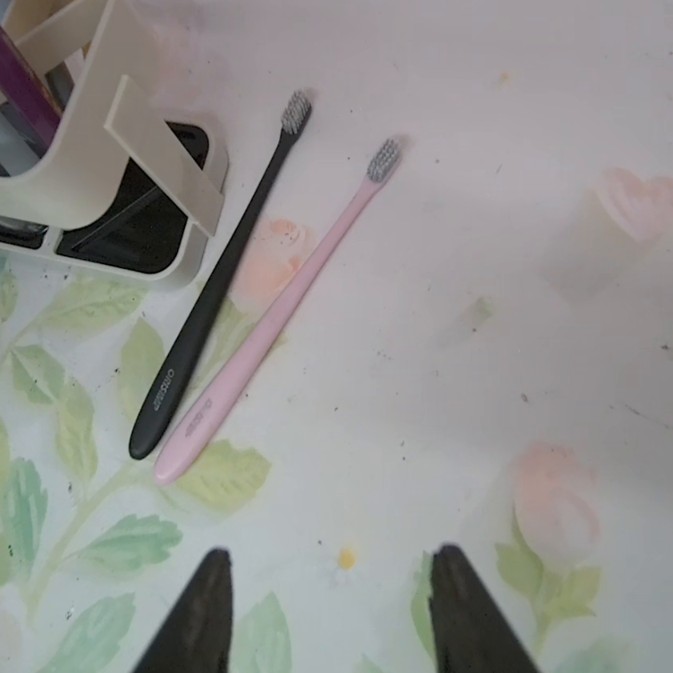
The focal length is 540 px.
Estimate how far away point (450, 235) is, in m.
0.26
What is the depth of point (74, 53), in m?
0.20
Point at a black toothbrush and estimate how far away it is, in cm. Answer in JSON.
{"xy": [165, 392], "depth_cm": 25.1}
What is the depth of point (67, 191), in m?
0.18
